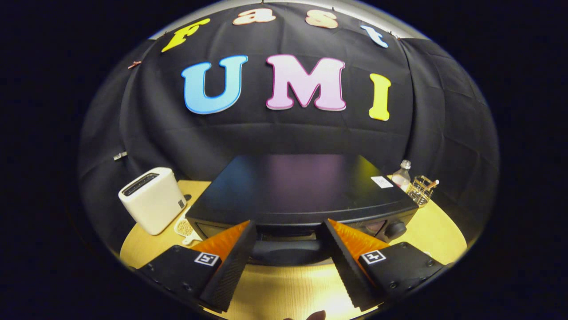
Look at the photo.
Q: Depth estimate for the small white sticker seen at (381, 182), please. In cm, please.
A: 20.9 cm from the camera.
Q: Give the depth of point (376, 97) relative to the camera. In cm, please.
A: Roughly 56.3 cm from the viewpoint.
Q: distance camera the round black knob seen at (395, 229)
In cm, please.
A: The depth is 14.3 cm.
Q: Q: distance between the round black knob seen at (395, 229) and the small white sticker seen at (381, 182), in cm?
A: Roughly 9.7 cm in a straight line.
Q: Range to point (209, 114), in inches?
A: Approximately 21.0 in.
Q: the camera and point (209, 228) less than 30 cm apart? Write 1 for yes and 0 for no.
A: 1
